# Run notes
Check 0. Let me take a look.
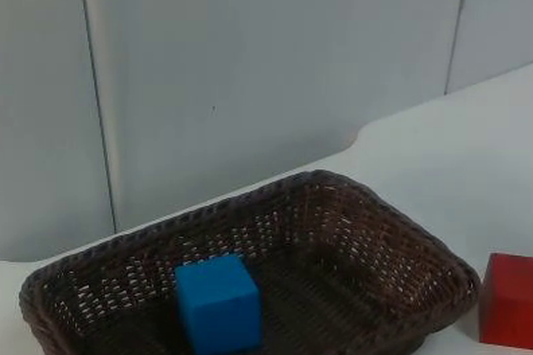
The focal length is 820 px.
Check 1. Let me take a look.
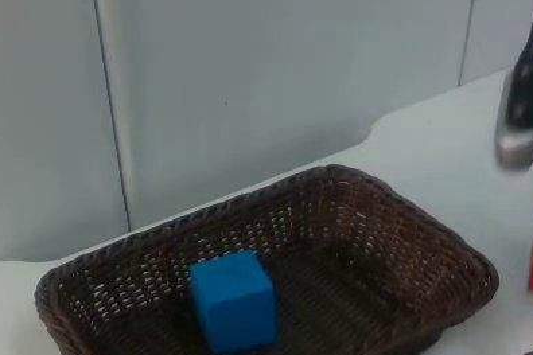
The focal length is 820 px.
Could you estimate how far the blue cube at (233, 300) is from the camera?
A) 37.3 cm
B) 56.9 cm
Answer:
B) 56.9 cm
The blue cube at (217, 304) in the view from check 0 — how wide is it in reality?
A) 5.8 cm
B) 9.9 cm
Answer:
A) 5.8 cm
